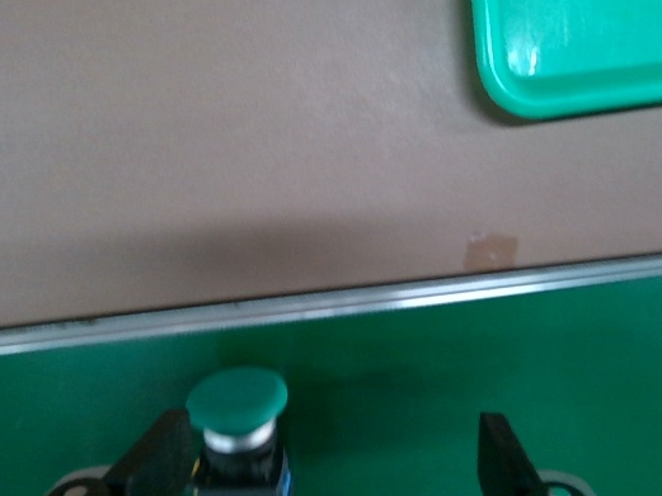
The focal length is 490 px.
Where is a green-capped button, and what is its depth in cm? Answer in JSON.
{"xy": [236, 400], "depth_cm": 19.8}
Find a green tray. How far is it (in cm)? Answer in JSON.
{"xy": [590, 26], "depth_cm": 26.2}
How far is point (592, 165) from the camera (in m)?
0.276
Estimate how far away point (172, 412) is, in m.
0.143
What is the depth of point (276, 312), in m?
0.212
